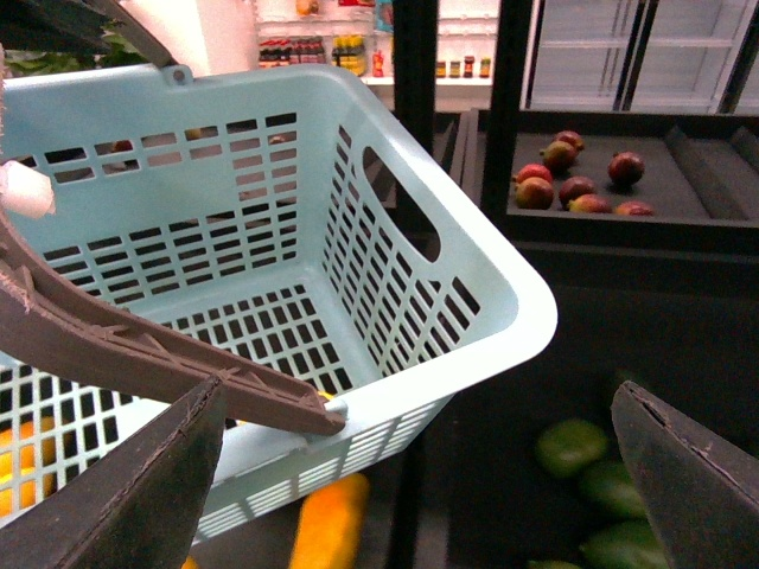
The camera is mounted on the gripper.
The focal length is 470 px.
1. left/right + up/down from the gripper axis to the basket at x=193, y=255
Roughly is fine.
It's 7 inches left and 5 inches down in the gripper's frame.
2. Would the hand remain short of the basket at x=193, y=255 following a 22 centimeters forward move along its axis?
Yep.
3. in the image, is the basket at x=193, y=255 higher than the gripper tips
Yep.
